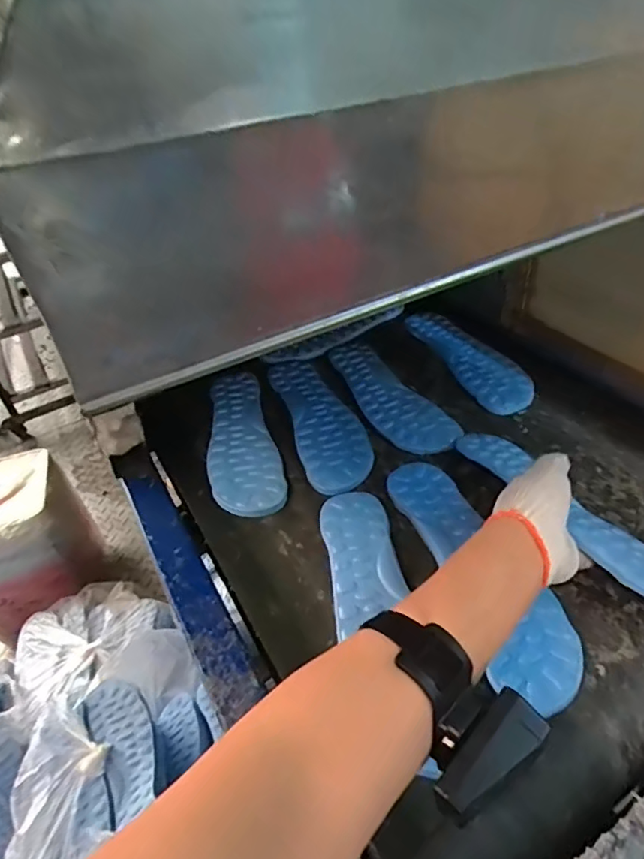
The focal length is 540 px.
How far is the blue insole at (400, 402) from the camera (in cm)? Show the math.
Endpoints: (330, 350), (447, 450)
True span: about 20.1 cm
Span in pixels = sqrt((447 - 330)^2 + (450 - 350)^2) = 154 px
Depth = focal length * true span / span in pixels = 540 * 20.1 / 154 = 70.5 cm
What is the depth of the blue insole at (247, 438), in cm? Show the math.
Endpoints: (223, 375), (259, 517)
True span: about 18.2 cm
Span in pixels = sqrt((259 - 223)^2 + (517 - 375)^2) = 146 px
Depth = focal length * true span / span in pixels = 540 * 18.2 / 146 = 67.3 cm
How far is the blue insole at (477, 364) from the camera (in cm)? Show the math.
Endpoints: (418, 313), (519, 414)
True span: about 20.1 cm
Span in pixels = sqrt((519 - 418)^2 + (414 - 313)^2) = 143 px
Depth = focal length * true span / span in pixels = 540 * 20.1 / 143 = 75.9 cm
